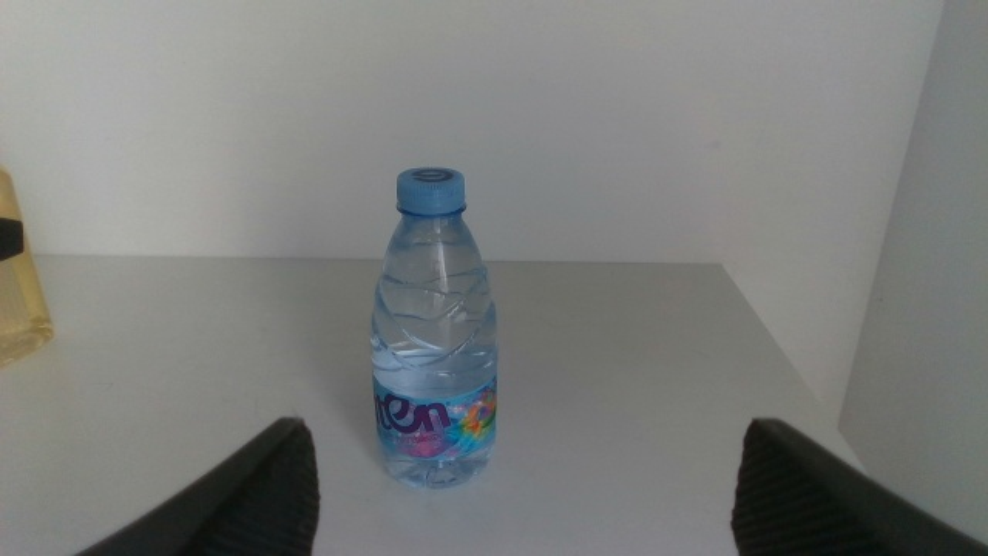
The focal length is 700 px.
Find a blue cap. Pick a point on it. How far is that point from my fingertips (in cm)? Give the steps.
Where the fingertips would meet: at (532, 463), depth ≈ 11.9 cm
Blue cap: at (429, 186), depth ≈ 31.8 cm
Ahead = object depth - fingertip depth = 31.8 - 11.9 = 19.9 cm
Right of the fingertips ≈ -3.6 cm
Down from the fingertips ≈ -7.3 cm
Total distance = √(ahead² + right² + down²) = √(19.9² + (-3.6)² + (-7.3)²) = 21.5 cm
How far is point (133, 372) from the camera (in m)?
0.474
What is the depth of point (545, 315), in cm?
56.2
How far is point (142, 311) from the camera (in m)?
0.556
